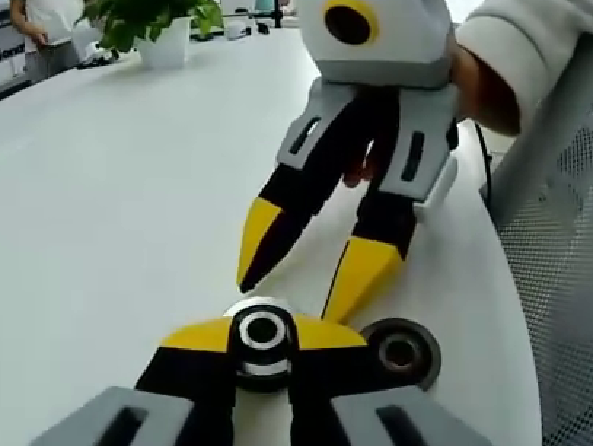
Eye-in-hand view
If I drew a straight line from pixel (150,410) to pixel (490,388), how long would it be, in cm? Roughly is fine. 15cm
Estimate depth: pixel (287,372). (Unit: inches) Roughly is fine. 5in
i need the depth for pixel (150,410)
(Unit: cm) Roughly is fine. 5cm
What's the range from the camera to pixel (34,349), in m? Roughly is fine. 0.11m
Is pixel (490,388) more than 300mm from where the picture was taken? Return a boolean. false
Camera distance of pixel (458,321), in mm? 150mm
